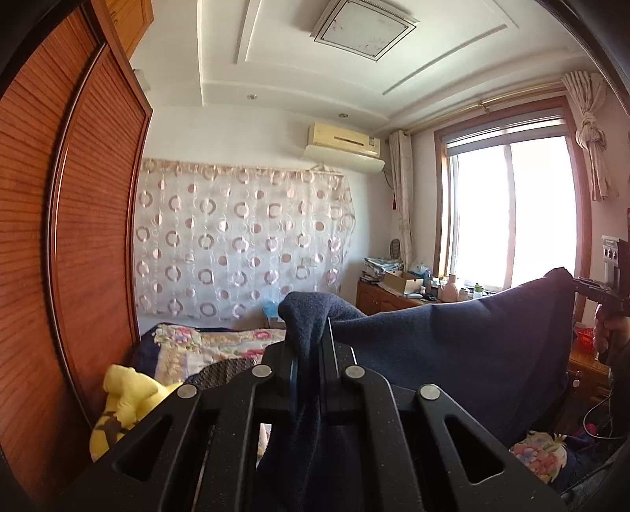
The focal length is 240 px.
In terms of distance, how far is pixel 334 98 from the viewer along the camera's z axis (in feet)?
6.16

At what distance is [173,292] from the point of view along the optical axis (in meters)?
1.99

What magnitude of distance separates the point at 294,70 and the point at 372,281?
2.10m

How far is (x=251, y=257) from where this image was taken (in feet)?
7.21

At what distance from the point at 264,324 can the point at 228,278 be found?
56.7cm

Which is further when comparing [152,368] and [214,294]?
[214,294]

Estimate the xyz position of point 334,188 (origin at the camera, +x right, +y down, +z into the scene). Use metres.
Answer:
(0.262, -0.776, 2.362)

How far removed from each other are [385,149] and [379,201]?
24.27 inches

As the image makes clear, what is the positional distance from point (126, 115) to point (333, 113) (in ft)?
6.60

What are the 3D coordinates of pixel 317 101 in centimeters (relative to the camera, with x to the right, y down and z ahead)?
(9.2, -156.9, 195.6)

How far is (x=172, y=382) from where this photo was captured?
862 mm

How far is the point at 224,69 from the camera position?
139.9 centimetres

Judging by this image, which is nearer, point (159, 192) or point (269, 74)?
point (269, 74)

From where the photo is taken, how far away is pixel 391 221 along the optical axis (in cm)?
263.5

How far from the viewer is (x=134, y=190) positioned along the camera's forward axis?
1.02 meters

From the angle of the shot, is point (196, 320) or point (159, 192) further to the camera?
point (196, 320)

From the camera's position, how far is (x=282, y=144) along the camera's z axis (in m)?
2.16

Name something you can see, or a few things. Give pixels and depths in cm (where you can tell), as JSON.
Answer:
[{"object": "yellow plush toy", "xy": [122, 397], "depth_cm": 43.0}, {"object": "dark patterned folded cloth", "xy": [220, 374], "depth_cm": 55.3}, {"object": "wooden slatted wardrobe", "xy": [58, 236]}]
